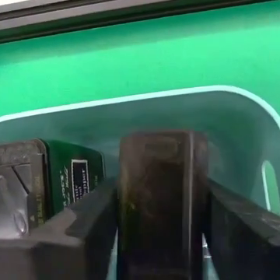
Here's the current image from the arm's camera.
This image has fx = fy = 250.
> Right or left: which way to slide the gripper toward the teal tray at column 116, row 102?
left
> Say whether the dark jar at column 161, row 194 is less than 1 cm from the pincer tips. (yes/no)
no
> Along the line the hand is pointing, how far ahead of the fingertips does the teal tray at column 116, row 102 lie, in centimeters? A rough figure will do.
about 2 cm
